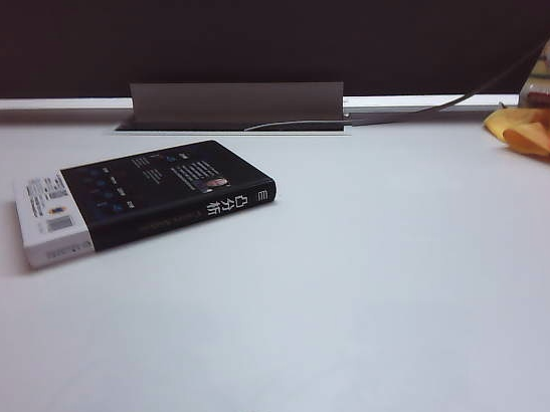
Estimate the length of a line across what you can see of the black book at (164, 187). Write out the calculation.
True size: about 24.1 cm
Endpoints: (21, 225), (250, 165)
Apparent size = sqrt((250 - 21)^2 + (225 - 165)^2) = 237 px
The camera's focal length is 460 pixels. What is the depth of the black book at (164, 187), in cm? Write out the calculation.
Distance = focal length * true size / apparent size = 460 * 24.1 / 237 = 46.8 cm
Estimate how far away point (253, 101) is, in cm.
78.5
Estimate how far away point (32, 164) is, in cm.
62.8
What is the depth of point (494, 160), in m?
0.59
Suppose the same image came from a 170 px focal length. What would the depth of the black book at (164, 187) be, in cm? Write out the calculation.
Distance = focal length * true size / apparent size = 170 * 24.1 / 237 = 17.3 cm
